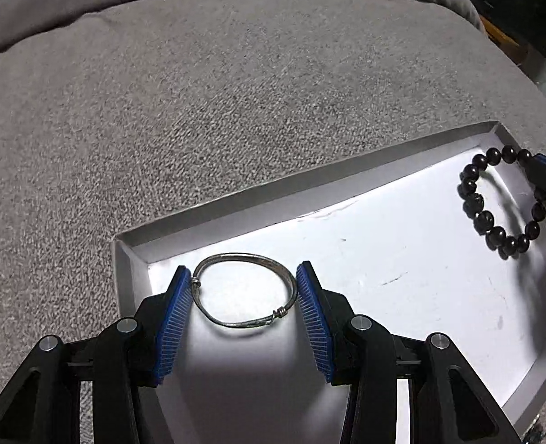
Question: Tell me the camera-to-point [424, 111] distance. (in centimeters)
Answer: Somewhere near 21.2 cm.

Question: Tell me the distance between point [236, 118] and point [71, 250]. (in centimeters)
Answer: It comes to 14.0 cm.

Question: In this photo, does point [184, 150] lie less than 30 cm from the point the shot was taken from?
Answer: Yep.

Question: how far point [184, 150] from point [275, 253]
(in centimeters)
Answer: Best guess: 8.8 cm.

